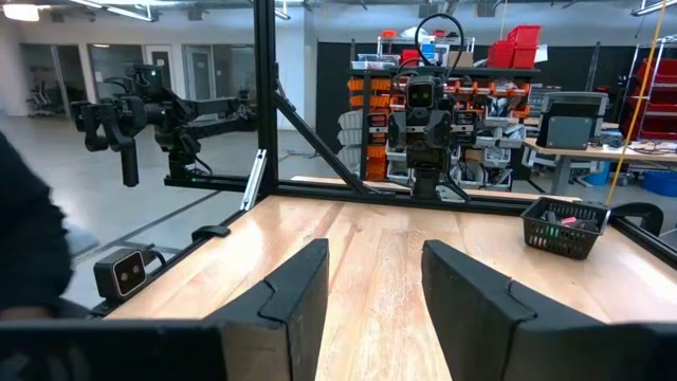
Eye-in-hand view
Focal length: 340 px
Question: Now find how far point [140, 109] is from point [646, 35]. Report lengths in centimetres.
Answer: ~530.5 cm

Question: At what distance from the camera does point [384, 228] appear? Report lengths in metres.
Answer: ~0.639 m

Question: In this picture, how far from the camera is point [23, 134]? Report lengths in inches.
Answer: ~185.3 in

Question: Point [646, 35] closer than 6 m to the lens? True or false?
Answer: true

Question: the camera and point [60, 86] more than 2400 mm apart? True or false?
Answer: true

